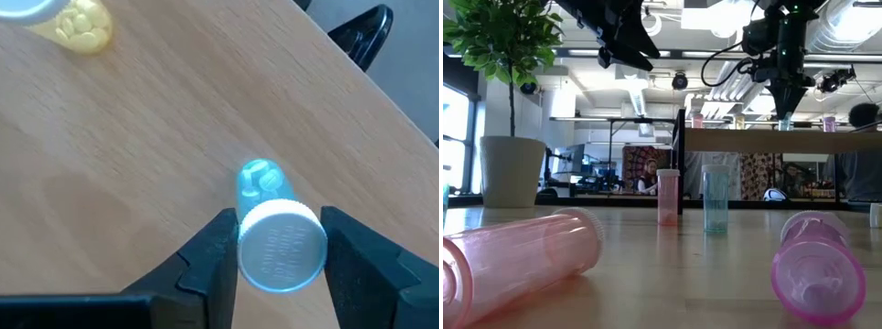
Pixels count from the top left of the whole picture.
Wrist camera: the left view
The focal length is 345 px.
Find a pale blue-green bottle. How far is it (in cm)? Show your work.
Pixel: (273, 236)
Endpoints: (240, 226), (321, 224)
Span in pixels = sqrt((321 - 240)**2 + (226 - 224)**2) = 81 px
Physical span ~ 2.2 cm
Depth = focal length * physical span / span in pixels = 345 * 2.2 / 81 = 9.4 cm
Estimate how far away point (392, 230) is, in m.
0.180
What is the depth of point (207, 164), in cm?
16.0
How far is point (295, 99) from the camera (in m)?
0.165
